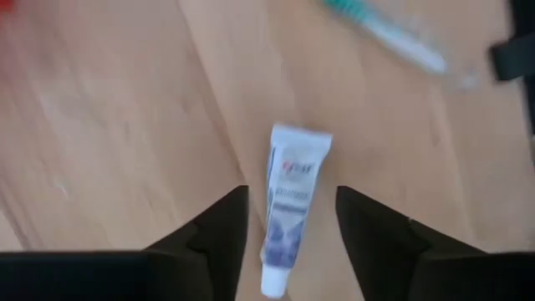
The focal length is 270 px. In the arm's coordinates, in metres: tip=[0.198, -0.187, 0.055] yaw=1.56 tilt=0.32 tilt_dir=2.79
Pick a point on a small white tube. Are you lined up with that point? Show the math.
Small white tube: at (291, 196)
Where the gripper would land: (278, 182)
Error right in the image ≈ 0.008 m
Error up in the image ≈ -0.009 m
Image right, in the arm's axes = (cos(yaw), sin(yaw)) = (cos(1.56), sin(1.56)) = (0.011, 1.000)
Image up, in the arm's axes = (-sin(yaw), cos(yaw)) = (-1.000, 0.011)
Move = error right × image right + error up × image up = 0.008 × (0.011, 1.000) + (-0.009) × (-1.000, 0.011) = (0.009, 0.008) m
Goal = tip + move = (0.198, -0.187) + (0.009, 0.008) = (0.207, -0.179) m
Length of the move = √(0.009² + 0.008²) = 0.012 m
Lined up (within 0.02 m)? 0.012 < 0.02, so yes
